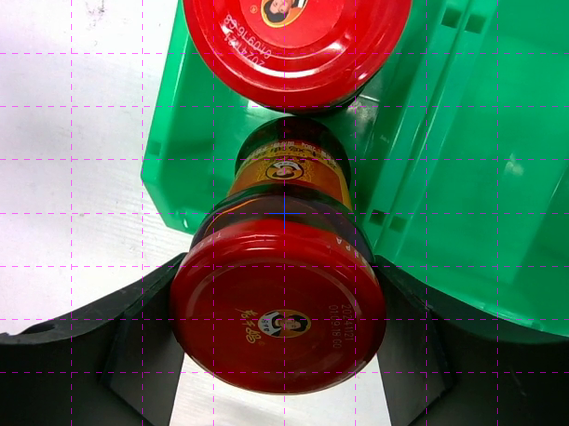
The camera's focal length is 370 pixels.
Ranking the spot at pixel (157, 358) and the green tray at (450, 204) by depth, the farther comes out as the green tray at (450, 204).
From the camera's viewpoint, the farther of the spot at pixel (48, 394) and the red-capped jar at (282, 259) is the red-capped jar at (282, 259).
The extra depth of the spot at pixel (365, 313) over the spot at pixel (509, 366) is 51 millimeters.
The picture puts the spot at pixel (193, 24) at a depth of 106 millimeters.
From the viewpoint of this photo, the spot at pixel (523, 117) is 223 millimeters away.
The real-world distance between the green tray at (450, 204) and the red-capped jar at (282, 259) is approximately 178 millimeters.
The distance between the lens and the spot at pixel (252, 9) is 101 millimeters.
